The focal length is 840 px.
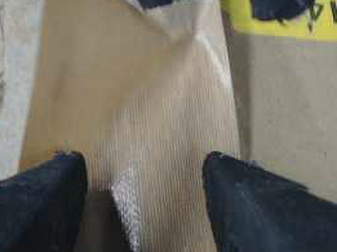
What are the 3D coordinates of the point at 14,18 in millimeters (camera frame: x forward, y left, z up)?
(195, 36, 25)

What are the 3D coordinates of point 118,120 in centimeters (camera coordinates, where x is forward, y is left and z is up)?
(17.9, 1.1, 0.1)

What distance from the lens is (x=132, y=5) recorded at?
7.56 inches

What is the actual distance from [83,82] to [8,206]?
58 mm

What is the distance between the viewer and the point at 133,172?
172mm

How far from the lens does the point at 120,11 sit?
0.190 m

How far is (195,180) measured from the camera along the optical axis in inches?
6.81

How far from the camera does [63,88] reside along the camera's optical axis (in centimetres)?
18.0

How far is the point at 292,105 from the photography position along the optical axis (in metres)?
0.190

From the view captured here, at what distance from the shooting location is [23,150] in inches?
6.82

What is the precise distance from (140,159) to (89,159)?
0.41 inches

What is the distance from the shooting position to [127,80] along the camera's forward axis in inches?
7.22

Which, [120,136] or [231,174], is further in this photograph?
[120,136]

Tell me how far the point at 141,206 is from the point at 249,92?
0.129 feet

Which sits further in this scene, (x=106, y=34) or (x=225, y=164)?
(x=106, y=34)

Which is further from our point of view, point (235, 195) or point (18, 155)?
point (18, 155)

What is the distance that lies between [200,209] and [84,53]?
4.4cm

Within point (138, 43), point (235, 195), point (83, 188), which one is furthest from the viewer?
point (138, 43)

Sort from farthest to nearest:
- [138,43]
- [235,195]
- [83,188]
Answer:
[138,43] → [83,188] → [235,195]

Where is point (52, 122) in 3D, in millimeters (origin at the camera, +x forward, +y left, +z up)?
(177, 25, 1)

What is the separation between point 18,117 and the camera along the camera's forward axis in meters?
0.181
